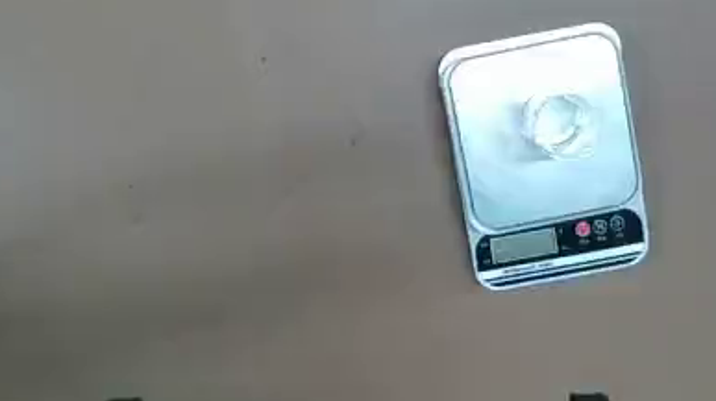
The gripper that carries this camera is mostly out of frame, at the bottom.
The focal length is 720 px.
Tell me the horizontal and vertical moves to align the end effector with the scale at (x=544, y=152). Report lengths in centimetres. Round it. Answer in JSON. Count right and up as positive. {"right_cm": 12, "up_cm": 0}
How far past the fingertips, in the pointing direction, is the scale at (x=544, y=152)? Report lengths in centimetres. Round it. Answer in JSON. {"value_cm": 42}
